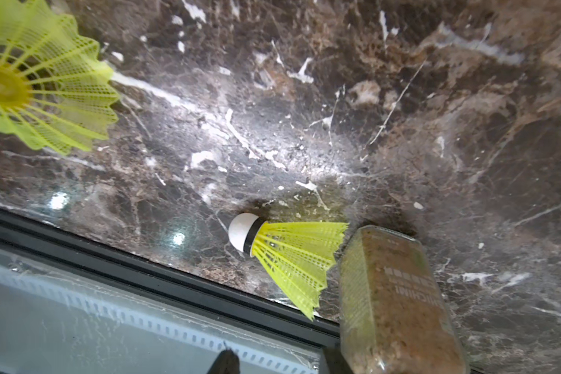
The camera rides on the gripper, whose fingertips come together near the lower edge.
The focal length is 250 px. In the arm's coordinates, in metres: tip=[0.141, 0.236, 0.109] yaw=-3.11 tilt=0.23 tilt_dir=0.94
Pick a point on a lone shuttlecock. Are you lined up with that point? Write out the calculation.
Lone shuttlecock: pixel (286, 256)
Where the gripper would land: (302, 203)
Offset right in the image ≈ -0.007 m
Offset up in the image ≈ -0.016 m
Image right, in the arm's axes = (cos(yaw), sin(yaw)) = (cos(-3.11), sin(-3.11)) = (-1.000, -0.032)
Image up, in the arm's axes = (-sin(yaw), cos(yaw)) = (0.032, -1.000)
Move = offset right * image right + offset up * image up = -0.007 * (-1.000, -0.032) + (-0.016) * (0.032, -1.000) = (0.006, 0.016) m
Goal = tip + move = (0.141, 0.236) + (0.006, 0.016) = (0.147, 0.252) m
Distance to move = sqrt(0.006^2 + 0.016^2) = 0.017 m
Lined up (within 0.02 m)? 0.017 < 0.02, so yes
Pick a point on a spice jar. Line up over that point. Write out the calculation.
Spice jar: pixel (396, 318)
Where the gripper would land: (302, 203)
Offset right in the image ≈ 0.054 m
Offset up in the image ≈ -0.015 m
Image right, in the arm's axes = (cos(yaw), sin(yaw)) = (cos(-3.11), sin(-3.11)) = (-1.000, -0.032)
Image up, in the arm's axes = (-sin(yaw), cos(yaw)) = (0.032, -1.000)
Move = offset right * image right + offset up * image up = 0.054 * (-1.000, -0.032) + (-0.015) * (0.032, -1.000) = (-0.054, 0.013) m
Goal = tip + move = (0.141, 0.236) + (-0.054, 0.013) = (0.087, 0.249) m
Distance to move = sqrt((-0.054)^2 + 0.013^2) = 0.056 m
Lined up before the move (within 0.02 m)? 0.056 >= 0.02, so no
